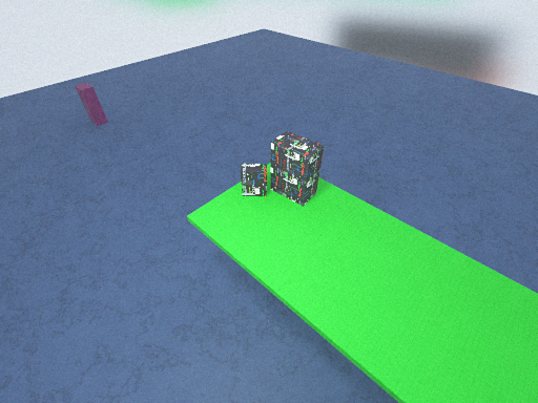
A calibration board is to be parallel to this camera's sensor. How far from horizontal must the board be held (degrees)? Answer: 46
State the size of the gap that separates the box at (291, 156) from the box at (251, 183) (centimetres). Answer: 1.6
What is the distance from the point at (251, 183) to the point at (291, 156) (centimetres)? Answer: 20.7
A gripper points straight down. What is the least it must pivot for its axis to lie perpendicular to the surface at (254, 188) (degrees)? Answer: 90
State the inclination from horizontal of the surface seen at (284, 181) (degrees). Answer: 90
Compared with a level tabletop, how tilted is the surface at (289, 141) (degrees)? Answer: 0
